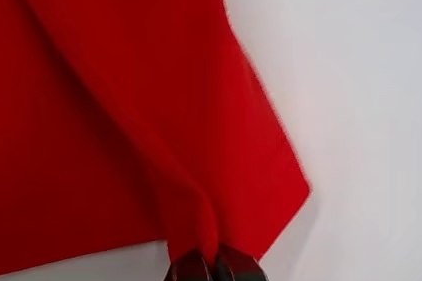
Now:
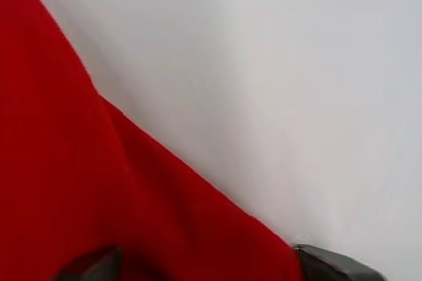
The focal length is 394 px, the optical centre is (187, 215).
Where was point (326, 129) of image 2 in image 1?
[357, 80]
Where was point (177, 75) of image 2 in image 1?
out of view
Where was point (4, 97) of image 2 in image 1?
out of view
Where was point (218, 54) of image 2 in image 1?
out of view
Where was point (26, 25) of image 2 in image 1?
out of view
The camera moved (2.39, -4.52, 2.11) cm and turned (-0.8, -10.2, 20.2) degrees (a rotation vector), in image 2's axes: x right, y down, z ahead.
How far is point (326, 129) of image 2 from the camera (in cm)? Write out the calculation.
Same point in image 1: (357, 80)
Lens distortion: small
Corrected for the turn = (357, 80) rotated by (0.8, 10.2, -20.2) degrees = (381, -6)
Parallax in y = -6 - 129 = -135 px
Pixels from centre = -6 - 215 = -221 px
Depth = (focal length * move down - pixels from centre * move ahead) / parallax = (394 * (-4.52) - (-221) * 2.11) / (-135) = (-1780.88 - (-466.31)) / (-135) = -1314.57 / (-135) = 9.7 cm
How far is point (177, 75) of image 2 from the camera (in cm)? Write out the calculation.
Same point in image 1: out of view, so can't triangulate
Depth ≈ 10.1 cm
